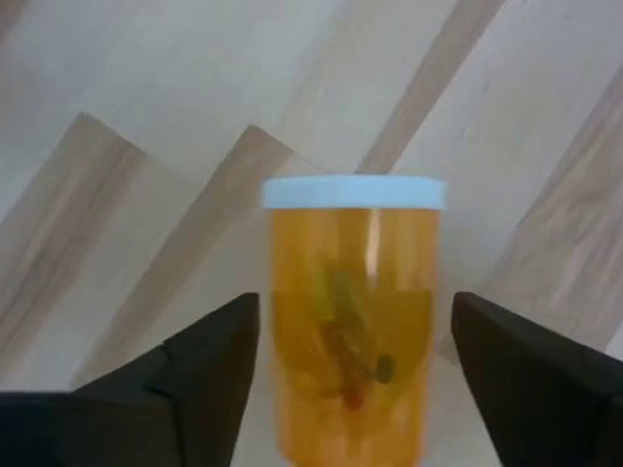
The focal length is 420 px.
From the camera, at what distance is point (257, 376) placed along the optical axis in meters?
0.127

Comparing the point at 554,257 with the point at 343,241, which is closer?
the point at 343,241

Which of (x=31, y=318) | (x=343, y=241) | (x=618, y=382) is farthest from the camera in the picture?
(x=31, y=318)

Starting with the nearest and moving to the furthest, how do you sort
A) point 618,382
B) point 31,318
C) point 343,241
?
point 618,382 < point 343,241 < point 31,318

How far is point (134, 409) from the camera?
4.9cm

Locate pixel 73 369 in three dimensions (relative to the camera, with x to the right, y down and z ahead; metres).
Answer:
(-0.071, 0.040, 0.124)

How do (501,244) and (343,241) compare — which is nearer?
(343,241)

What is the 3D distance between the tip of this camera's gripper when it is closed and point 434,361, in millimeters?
39

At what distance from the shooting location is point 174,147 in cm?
12.8

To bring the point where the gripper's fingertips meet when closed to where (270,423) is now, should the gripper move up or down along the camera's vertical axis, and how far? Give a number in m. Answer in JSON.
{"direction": "down", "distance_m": 0.038}

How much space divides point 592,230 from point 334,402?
0.337 feet

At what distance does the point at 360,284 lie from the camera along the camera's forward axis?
0.089 m

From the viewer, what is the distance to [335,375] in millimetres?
91

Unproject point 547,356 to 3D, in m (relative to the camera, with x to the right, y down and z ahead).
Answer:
(0.039, 0.020, 0.068)

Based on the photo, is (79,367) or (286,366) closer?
(286,366)

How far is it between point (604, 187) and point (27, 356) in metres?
0.186

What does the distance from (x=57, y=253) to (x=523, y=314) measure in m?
0.144

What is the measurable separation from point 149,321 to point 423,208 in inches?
3.39

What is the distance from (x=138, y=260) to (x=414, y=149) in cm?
9.1

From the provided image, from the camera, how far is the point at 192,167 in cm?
12.8

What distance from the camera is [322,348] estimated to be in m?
0.091

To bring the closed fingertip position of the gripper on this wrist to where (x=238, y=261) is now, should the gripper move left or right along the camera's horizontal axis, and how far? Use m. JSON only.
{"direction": "left", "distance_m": 0.034}

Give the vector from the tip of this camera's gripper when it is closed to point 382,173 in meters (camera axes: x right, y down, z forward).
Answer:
(0.010, -0.038, 0.022)

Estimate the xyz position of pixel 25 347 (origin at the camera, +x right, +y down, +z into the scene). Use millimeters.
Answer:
(-84, 33, 124)

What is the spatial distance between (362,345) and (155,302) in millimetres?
68

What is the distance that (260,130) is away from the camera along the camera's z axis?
0.129 metres

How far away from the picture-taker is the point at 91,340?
12.5 cm
